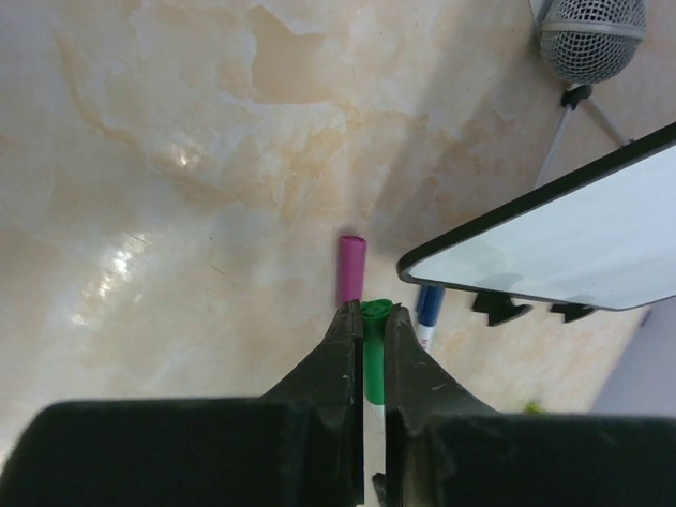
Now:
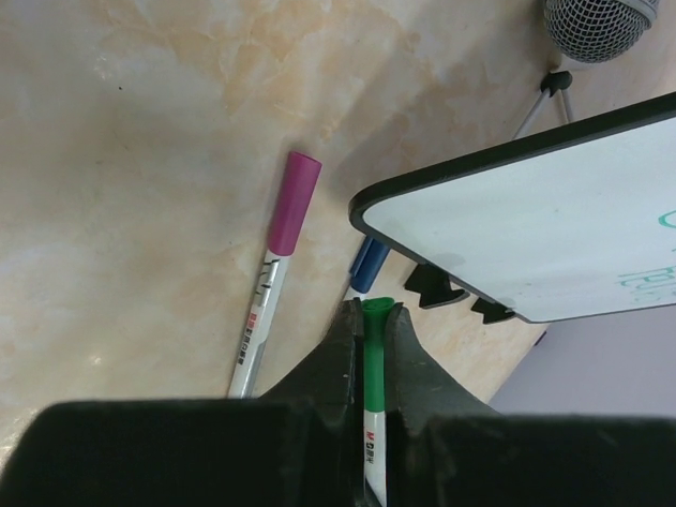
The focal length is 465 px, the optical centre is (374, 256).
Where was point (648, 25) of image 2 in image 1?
[639, 41]
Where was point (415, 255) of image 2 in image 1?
[470, 287]
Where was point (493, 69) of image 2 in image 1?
[506, 110]
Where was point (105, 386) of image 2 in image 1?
hidden
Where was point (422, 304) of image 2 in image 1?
[492, 322]
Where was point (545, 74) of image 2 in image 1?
[563, 92]
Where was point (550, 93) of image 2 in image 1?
[572, 107]
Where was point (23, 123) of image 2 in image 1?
[158, 280]
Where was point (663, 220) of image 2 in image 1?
out of view
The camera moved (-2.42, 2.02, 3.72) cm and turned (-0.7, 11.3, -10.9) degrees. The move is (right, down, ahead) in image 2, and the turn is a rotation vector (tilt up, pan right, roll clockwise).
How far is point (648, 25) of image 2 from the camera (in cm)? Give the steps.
Same point in image 1: (639, 41)
Lens distortion: small
Corrected for the turn = (639, 41) rotated by (0.7, -11.3, 10.9) degrees = (562, 95)
Parallax in x = 562 − 648 = -86 px
Pixels from centre = 562 − 374 = 188 px
Depth = (focal length × move right − pixels from centre × move ahead) / parallax = (465 × (-2.42) − 188 × 3.72) / (-86) = (-1125.3 − 699.36) / (-86) = -1824.66 / (-86) = 21.2 cm
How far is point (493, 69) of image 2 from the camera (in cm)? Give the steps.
Same point in image 1: (506, 110)
Lens distortion: small
Corrected for the turn = (506, 110) rotated by (0.7, -11.3, 10.9) degrees = (436, 128)
Parallax in y = 128 − 69 = 59 px
Pixels from centre = 128 − 256 = -128 px
Depth = (focal length × move down − pixels from centre × move ahead) / parallax = (465 × 2.02 − (-128) × 3.72) / 59 = (939.3 − (-476.16)) / 59 = 1415.46 / 59 = 24.0 cm
